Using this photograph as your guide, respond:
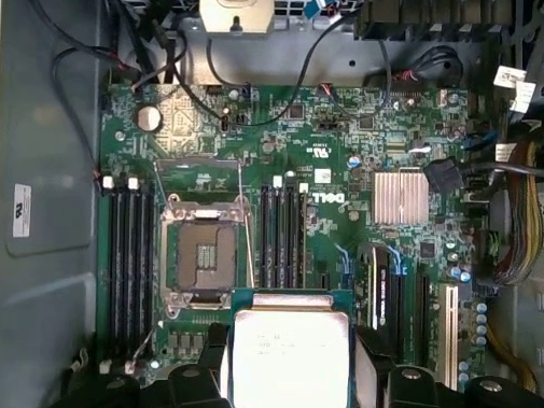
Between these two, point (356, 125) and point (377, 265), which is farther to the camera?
point (356, 125)

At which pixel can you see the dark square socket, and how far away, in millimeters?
(200, 257), 350 millimeters

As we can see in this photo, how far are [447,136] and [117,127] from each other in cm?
27.7

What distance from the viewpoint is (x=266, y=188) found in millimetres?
343

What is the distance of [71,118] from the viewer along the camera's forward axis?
11.98 inches

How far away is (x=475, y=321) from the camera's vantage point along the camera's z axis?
0.350 metres

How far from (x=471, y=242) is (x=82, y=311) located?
324 millimetres

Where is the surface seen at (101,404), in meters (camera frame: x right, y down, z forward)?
(-0.036, 0.043, 0.088)

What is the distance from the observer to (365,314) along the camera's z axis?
287 mm

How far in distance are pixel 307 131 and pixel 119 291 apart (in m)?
0.207

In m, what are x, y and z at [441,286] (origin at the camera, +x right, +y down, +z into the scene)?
(0.139, 0.069, 0.351)

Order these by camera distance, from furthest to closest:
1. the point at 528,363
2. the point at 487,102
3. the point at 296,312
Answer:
1. the point at 487,102
2. the point at 528,363
3. the point at 296,312

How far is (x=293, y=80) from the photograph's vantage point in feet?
1.229

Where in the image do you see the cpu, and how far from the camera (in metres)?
(291, 365), 0.138 metres

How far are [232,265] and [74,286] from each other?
12.3cm

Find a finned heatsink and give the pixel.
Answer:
[401, 196]

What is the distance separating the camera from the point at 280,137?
1.174 ft

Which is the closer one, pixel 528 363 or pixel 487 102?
pixel 528 363

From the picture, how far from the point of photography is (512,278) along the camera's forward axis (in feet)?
0.916

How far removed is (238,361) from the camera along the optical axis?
138 mm
